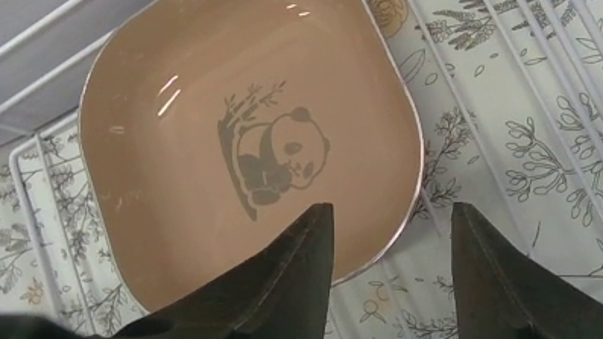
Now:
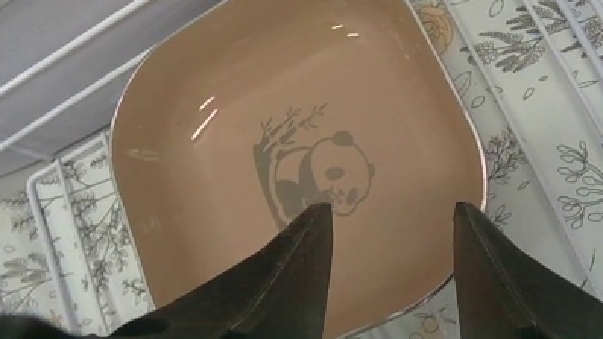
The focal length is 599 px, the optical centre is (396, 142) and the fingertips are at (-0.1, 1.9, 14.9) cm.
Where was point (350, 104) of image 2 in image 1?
[307, 81]
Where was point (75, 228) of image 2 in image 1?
[53, 200]
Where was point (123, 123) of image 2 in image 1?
[90, 104]
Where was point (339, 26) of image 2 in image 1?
[293, 6]
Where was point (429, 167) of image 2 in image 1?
[378, 145]
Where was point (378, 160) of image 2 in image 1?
[333, 135]
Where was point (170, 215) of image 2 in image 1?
[138, 190]
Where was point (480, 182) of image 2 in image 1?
[420, 156]
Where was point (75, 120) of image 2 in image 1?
[51, 97]
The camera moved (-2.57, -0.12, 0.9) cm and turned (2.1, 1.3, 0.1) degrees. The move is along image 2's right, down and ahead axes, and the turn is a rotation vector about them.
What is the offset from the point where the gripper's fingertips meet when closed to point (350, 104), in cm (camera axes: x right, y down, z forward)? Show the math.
In image 1: (307, 81)
Lens distortion: small
With the camera's turn undone = (307, 81) rotated by (-2.1, -1.3, -0.1) degrees = (293, 103)
Disparity in x = 293 − 350 = -57 px
Pixels from centre = 293 − 396 = -103 px
Depth = (focal length × move right − pixels from centre × move ahead) / disparity = (599 × (-2.57) − (-103) × 0.9) / (-57) = (-1539.43 − (-92.7)) / (-57) = -1446.73 / (-57) = 25.4 cm
Right of the camera = (x − centre x) × depth / focal length = (350 − 396) × 25.4 / 599 = -2.0 cm
Down from the camera = (y − centre y) × depth / focal length = (104 − 142) × 25.4 / 599 = -1.6 cm
From the fingertips = (right, down, depth) − fingertips = (-2.0, -1.6, 25.4) − (-0.1, 1.9, 14.9) = (-1.9, -3.5, 10.5) cm
Would the fingertips close on that exact spot? no
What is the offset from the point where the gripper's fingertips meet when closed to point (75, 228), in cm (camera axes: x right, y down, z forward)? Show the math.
In image 1: (53, 200)
Lens distortion: small
With the camera's turn undone = (53, 200) rotated by (-2.1, -1.3, -0.1) degrees = (33, 224)
Disparity in x = 33 − 75 = -42 px
Pixels from centre = 33 − 396 = -363 px
Depth = (focal length × move right − pixels from centre × move ahead) / disparity = (599 × (-2.57) − (-363) × 0.9) / (-42) = (-1539.43 − (-326.7)) / (-42) = -1212.73 / (-42) = 28.9 cm
Right of the camera ≈ -15.7 cm
Down from the camera ≈ 4.2 cm
From the fingertips = (right, down, depth) − fingertips = (-15.7, 4.2, 28.9) − (-0.1, 1.9, 14.9) = (-15.6, 2.3, 14.0) cm
Would the fingertips close on that exact spot? no
